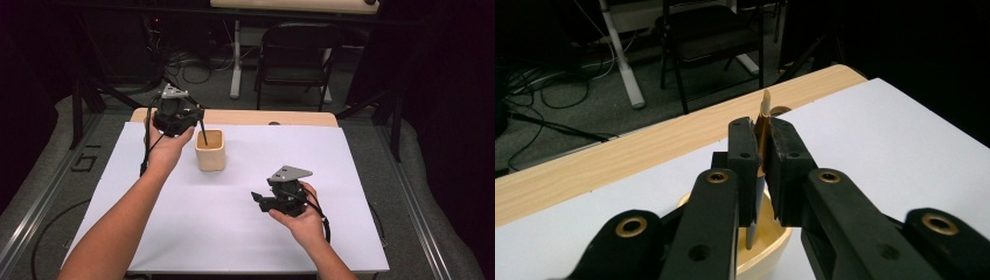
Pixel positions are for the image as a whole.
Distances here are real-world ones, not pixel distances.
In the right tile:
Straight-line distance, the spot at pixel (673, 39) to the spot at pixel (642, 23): 0.5 meters.
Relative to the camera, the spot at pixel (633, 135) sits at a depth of 0.4 meters.
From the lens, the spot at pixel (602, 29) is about 1.5 meters away.
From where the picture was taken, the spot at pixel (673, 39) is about 1.0 meters away.
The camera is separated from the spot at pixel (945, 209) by 0.4 meters.
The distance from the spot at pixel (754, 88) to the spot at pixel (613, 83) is 0.9 meters.
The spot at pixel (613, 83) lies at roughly 1.5 meters from the camera.
